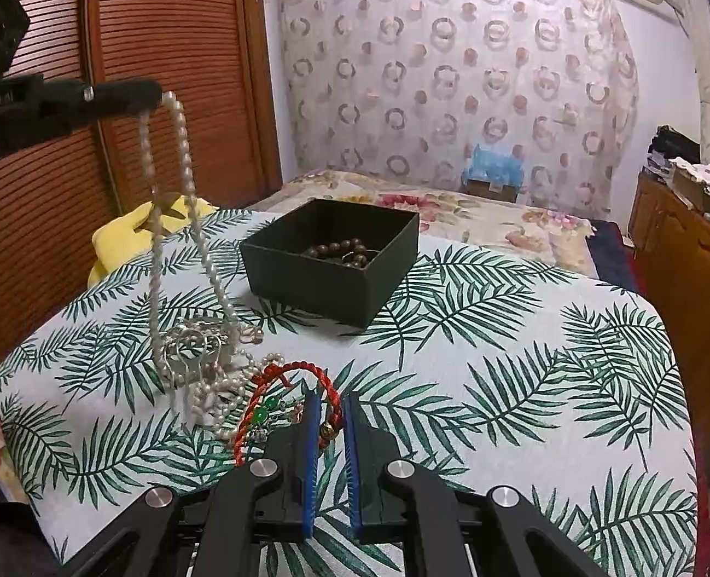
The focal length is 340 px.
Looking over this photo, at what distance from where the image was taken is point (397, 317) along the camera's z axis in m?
0.287

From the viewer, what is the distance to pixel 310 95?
2060mm

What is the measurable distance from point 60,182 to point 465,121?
6.708 feet

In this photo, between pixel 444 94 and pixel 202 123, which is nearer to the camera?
pixel 202 123

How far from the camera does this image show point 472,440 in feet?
0.603

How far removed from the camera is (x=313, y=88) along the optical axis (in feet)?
6.635

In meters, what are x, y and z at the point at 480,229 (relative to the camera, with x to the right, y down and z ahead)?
(0.444, -0.215, 1.125)

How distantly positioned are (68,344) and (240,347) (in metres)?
0.223

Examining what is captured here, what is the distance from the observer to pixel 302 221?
36.9 cm

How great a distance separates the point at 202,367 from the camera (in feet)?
0.790

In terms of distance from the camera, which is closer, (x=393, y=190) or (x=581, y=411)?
(x=581, y=411)

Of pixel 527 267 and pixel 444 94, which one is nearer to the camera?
pixel 527 267

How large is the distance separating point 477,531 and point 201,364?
23.8cm

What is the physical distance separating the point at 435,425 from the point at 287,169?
2474 mm

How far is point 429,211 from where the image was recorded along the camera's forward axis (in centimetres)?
124.4

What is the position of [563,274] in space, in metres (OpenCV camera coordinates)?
(0.238, -0.021, 0.332)

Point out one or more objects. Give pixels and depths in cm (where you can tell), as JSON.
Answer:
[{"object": "red cord bracelet", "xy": [278, 383]}, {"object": "counter", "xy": [496, 334], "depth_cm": 26.2}, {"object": "pearl necklace", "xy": [188, 181]}]

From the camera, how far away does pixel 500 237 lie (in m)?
1.066
